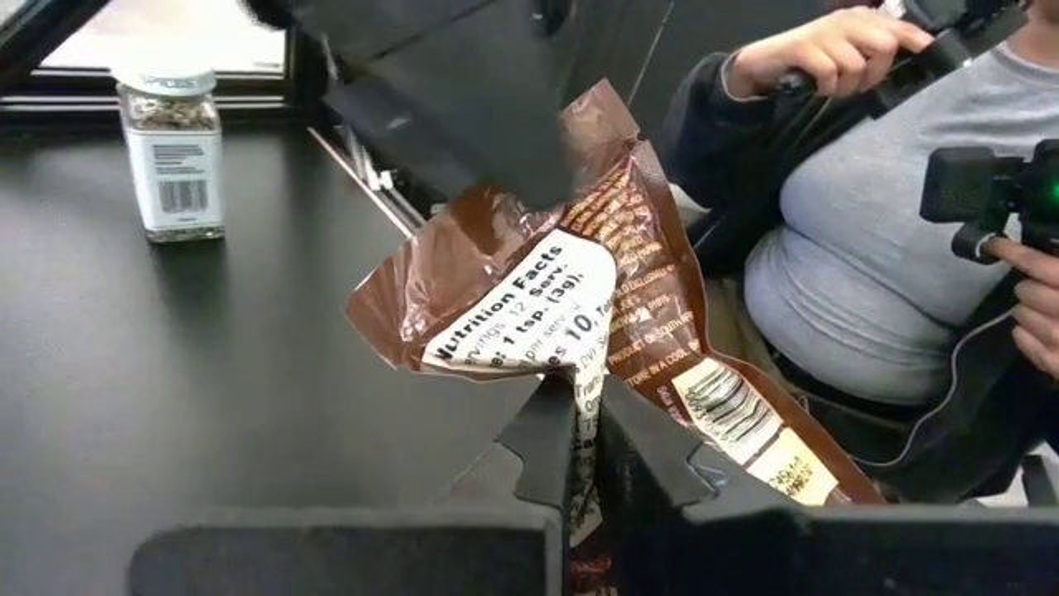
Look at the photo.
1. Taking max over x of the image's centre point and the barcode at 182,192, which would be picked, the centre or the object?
the centre
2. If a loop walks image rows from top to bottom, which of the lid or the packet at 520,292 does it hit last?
the packet
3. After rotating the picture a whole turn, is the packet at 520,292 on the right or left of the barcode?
right
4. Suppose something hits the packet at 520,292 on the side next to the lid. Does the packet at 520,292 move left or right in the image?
right
